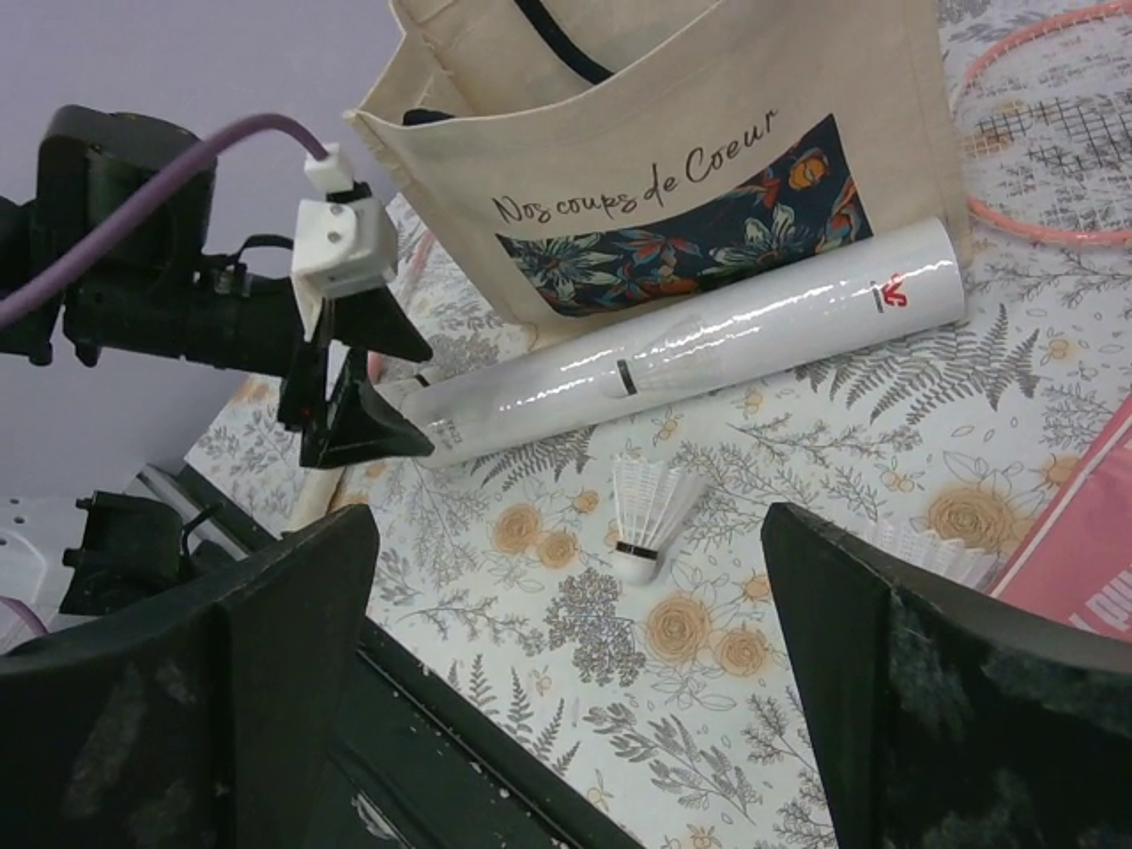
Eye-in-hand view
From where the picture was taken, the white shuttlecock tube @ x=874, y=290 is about 16.1 in away.
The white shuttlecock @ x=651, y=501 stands 2.0 in high.
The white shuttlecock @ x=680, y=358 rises 2.5 in from the tabletop.
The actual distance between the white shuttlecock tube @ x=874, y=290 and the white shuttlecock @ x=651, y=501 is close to 7.2 in.
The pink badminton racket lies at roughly 19.2 in from the camera.
